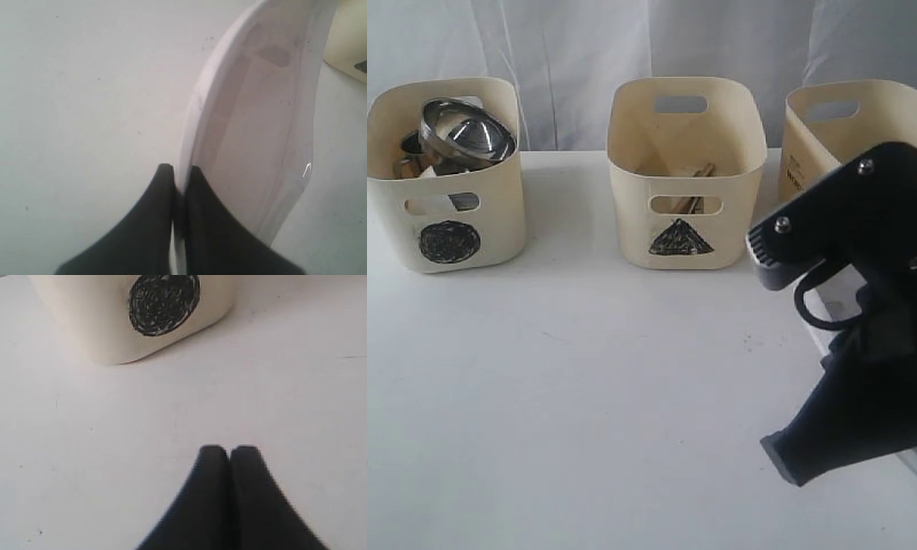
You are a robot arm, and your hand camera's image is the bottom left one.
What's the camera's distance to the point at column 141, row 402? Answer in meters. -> ~0.421m
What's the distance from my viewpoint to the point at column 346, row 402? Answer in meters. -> ~0.369m
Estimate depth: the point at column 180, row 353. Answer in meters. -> ~0.463m
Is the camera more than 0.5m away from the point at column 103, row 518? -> no
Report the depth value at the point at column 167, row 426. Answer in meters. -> ~0.393m
